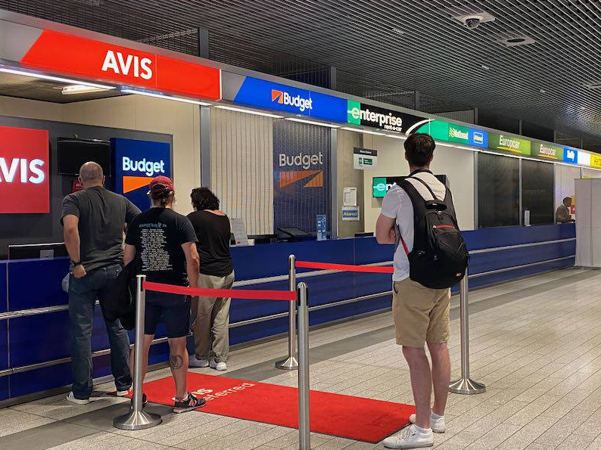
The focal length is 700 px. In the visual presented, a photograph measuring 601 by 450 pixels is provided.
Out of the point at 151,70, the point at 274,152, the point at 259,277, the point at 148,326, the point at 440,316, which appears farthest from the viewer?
the point at 274,152

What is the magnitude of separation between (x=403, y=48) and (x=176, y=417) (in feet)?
17.5

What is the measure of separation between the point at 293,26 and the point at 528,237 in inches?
308

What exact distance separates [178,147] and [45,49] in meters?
3.80

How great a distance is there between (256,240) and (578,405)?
3.71 meters

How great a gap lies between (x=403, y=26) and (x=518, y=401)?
414cm

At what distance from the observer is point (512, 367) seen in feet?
18.5

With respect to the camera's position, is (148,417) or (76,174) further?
(76,174)

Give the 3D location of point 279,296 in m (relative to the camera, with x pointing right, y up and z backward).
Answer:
(-0.11, -0.39, -3.80)

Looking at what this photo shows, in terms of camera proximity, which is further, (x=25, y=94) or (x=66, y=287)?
(x=25, y=94)

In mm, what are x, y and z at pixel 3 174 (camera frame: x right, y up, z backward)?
(-2926, 501, -6985)

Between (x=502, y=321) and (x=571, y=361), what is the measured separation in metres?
2.11

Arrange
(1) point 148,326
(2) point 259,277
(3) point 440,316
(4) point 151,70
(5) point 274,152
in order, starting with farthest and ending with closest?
(5) point 274,152 > (2) point 259,277 > (4) point 151,70 > (1) point 148,326 > (3) point 440,316

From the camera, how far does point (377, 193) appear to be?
1230 centimetres

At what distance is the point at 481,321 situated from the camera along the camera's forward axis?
795 cm

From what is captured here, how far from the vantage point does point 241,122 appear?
772 centimetres

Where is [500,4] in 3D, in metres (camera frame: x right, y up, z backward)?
(1.90, 2.09, -6.55)

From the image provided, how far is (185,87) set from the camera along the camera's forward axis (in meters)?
6.13

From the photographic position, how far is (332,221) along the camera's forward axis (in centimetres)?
833

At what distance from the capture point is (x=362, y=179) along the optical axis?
10.6 m

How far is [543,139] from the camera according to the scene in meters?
15.9

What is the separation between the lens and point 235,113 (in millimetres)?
7603

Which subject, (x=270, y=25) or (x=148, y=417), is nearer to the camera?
(x=148, y=417)
